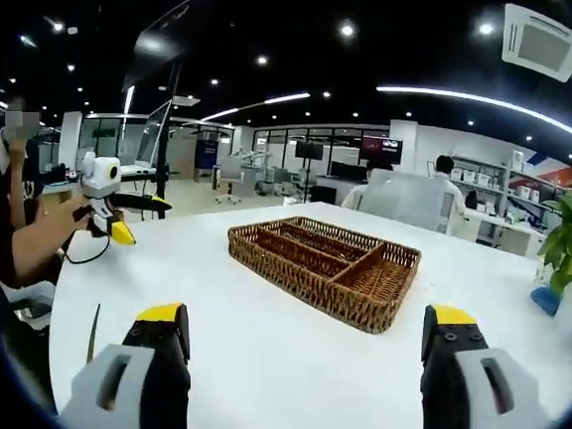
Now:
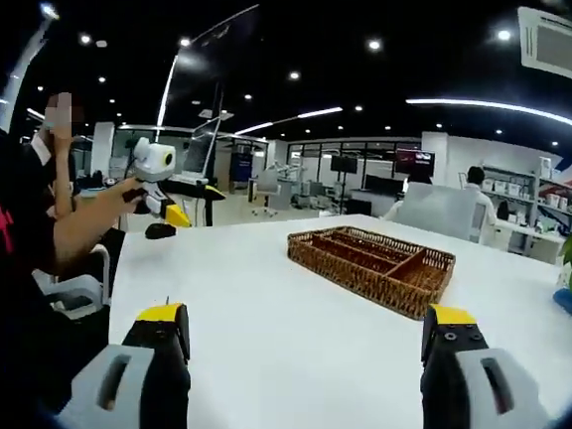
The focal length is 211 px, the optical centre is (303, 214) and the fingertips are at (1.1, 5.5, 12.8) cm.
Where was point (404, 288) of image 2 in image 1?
[354, 296]
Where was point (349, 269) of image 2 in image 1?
[290, 271]
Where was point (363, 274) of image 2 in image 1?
[306, 278]
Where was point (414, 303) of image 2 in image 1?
[367, 313]
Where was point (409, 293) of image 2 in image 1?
[361, 302]
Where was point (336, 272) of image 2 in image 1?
[277, 273]
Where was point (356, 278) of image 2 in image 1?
[298, 282]
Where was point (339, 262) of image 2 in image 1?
[279, 262]
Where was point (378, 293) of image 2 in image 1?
[324, 300]
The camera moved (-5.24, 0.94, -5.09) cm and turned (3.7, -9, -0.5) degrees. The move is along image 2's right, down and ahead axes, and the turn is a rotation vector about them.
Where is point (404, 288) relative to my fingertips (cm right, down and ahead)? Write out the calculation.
Match in image 1: (354, 296)
Lens distortion: too large to triangulate
Depth ≈ 27.7 cm
Right of the camera ≈ 15.3 cm
Down from the camera ≈ 11.2 cm
Offset = (right, down, depth) - fingertips = (15.3, 11.2, 27.7) - (1.1, 5.5, 12.8) = (14.2, 5.7, 14.9) cm
Would closing now pinch that exact spot? no
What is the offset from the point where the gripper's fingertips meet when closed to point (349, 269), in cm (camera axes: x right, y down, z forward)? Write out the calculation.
Match in image 1: (290, 271)
Lens distortion: too large to triangulate
Depth ≈ 35.3 cm
Right of the camera ≈ 8.0 cm
Down from the camera ≈ 9.6 cm
Offset = (right, down, depth) - fingertips = (8.0, 9.6, 35.3) - (1.1, 5.5, 12.8) = (6.9, 4.1, 22.5) cm
Would closing now pinch that exact spot? no
